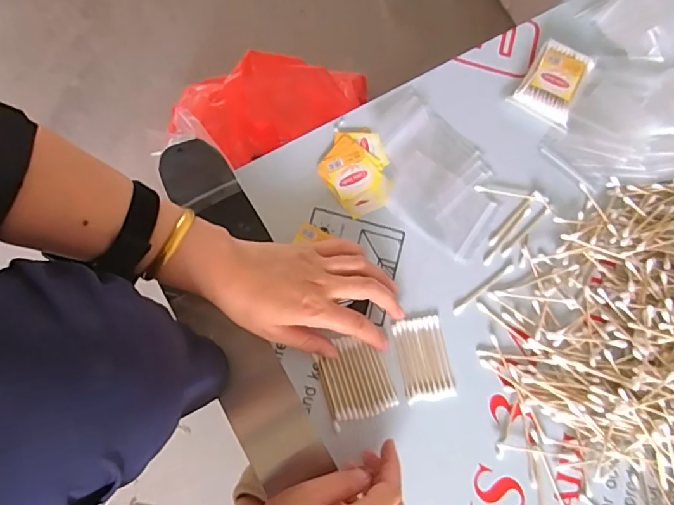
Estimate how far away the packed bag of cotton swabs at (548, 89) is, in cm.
50.0
